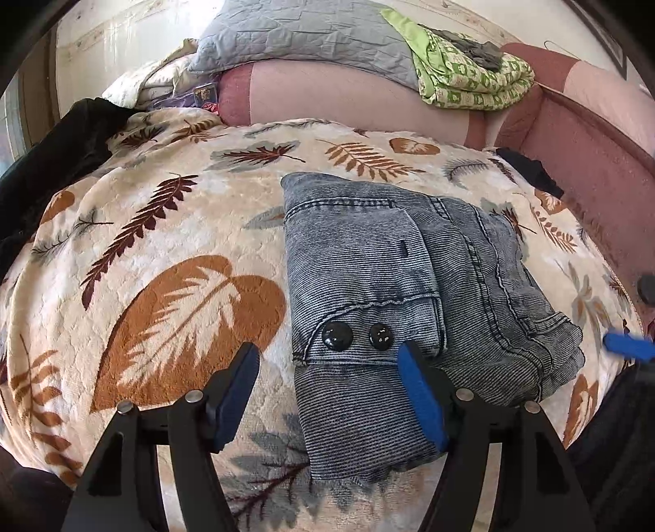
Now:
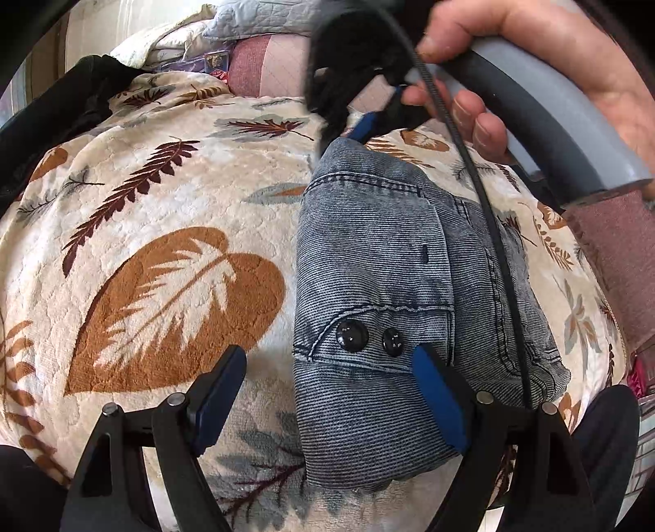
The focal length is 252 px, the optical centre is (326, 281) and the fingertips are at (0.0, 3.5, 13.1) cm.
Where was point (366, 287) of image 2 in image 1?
[348, 288]
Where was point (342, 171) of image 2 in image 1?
[316, 199]
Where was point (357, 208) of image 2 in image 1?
[334, 223]
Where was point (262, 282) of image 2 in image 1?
[265, 299]
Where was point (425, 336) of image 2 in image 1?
[414, 324]
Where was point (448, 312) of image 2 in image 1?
[433, 298]
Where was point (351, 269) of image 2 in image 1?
[332, 276]
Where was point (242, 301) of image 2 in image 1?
[248, 318]
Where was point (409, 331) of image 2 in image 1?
[398, 323]
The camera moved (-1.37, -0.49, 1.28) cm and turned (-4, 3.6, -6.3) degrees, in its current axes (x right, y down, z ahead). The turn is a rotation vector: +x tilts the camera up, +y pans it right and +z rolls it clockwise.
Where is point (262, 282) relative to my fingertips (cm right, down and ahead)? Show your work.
Same point in image 1: (265, 299)
Lens distortion: small
Without the rotation = (265, 299) rotated by (4, -3.6, 6.3) degrees = (247, 274)
Parallax in x = 247 − 262 = -15 px
Pixels from centre = 247 − 326 = -79 px
Depth = (focal length × move right − pixels from centre × move ahead) ÷ parallax = (252 × (-1.37) − (-79) × 1.28) ÷ (-15) = (-345.24 − (-101.12)) ÷ (-15) = -244.12 ÷ (-15) = 16.3 cm
Right of the camera = (x − centre x) × depth ÷ focal length = (262 − 326) × 16.3 ÷ 252 = -4.1 cm
Down from the camera = (y − centre y) × depth ÷ focal length = (282 − 281) × 16.3 ÷ 252 = 0.1 cm
Offset = (right, down, depth) − fingertips = (-4.1, 0.1, 16.3) − (0.0, 3.5, 13.1) = (-4.1, -3.4, 3.2) cm
If I closed now, would that point be between the fingertips? no
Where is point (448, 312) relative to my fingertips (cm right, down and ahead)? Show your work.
Same point in image 1: (433, 298)
Lens distortion: too large to triangulate
Depth by eye ≈ 11.9 cm
Right of the camera ≈ 6.3 cm
Down from the camera ≈ 1.6 cm
Offset = (right, down, depth) − fingertips = (6.3, 1.6, 11.9) − (0.0, 3.5, 13.1) = (6.3, -1.9, -1.2) cm
If I closed now, would that point be between the fingertips? no
